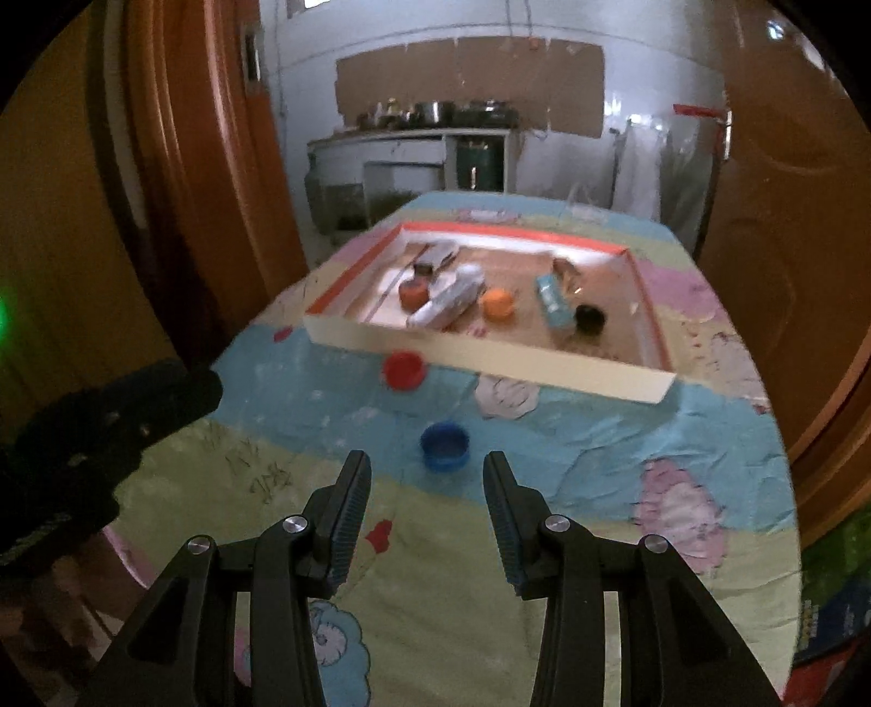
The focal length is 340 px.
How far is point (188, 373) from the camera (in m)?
0.11
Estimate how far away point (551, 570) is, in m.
0.07
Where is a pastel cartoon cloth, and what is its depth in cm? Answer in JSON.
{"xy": [694, 467], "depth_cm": 17.2}
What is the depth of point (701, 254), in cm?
84.6
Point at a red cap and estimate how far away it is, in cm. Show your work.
Pixel: (403, 369)
Edge pixels: (382, 370), (426, 370)
Size in the image = 426 − 382 = 44 px
True size ≈ 3.3 cm
Distance from the camera = focal length × true size ÷ size in the image = 340 × 3.3 ÷ 44 = 25.5 cm
